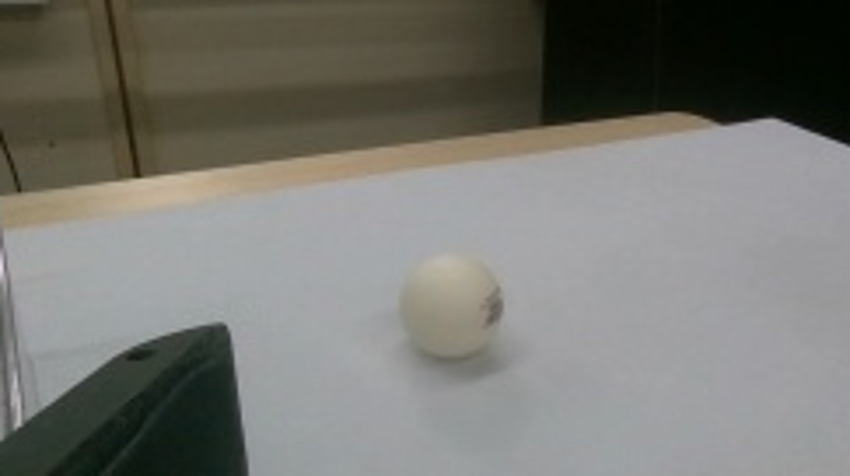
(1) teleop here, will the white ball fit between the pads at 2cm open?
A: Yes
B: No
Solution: B
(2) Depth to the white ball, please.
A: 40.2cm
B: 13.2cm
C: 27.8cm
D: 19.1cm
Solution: C
